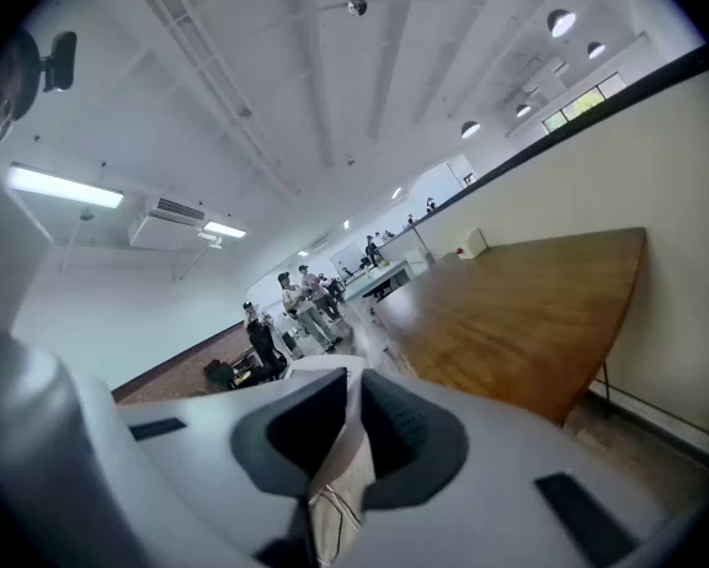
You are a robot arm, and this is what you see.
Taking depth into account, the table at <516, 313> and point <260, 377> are 9.7 ft apart.
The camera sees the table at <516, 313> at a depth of 1.0 ft.
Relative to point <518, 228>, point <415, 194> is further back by 14.8 ft.
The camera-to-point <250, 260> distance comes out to 16.3 ft.
